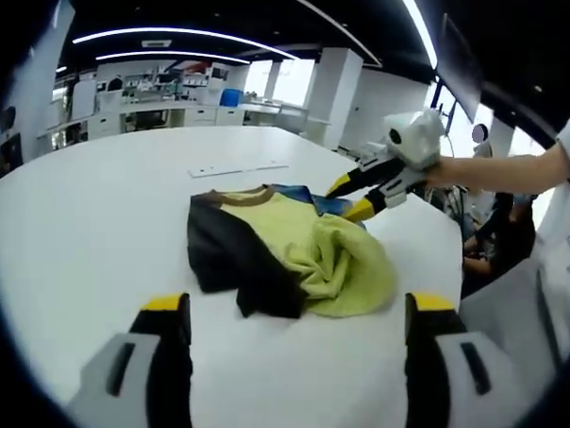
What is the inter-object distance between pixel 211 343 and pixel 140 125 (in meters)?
3.314

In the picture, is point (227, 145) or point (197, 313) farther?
point (227, 145)

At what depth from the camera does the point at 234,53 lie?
5227mm

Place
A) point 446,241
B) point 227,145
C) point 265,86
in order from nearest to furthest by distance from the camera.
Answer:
point 446,241
point 227,145
point 265,86

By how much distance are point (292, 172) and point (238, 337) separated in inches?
18.88

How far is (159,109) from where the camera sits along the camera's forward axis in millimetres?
1699

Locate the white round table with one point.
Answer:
[98, 227]

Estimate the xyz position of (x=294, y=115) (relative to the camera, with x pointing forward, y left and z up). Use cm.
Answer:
(264.3, -13.2, 142.6)

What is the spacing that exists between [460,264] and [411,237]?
165 millimetres

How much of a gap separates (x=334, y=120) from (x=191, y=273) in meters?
4.739

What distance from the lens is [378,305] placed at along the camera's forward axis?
229 mm

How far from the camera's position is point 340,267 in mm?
220

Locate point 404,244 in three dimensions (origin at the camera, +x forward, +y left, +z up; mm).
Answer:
(373, -259, -67)

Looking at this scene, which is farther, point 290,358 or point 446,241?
point 446,241

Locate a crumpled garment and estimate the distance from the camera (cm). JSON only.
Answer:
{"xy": [291, 250], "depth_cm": 22.0}

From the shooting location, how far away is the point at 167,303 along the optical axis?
0.086m

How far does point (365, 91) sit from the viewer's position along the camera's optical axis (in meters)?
4.325

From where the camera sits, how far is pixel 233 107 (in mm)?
2247

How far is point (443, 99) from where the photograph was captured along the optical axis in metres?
2.892
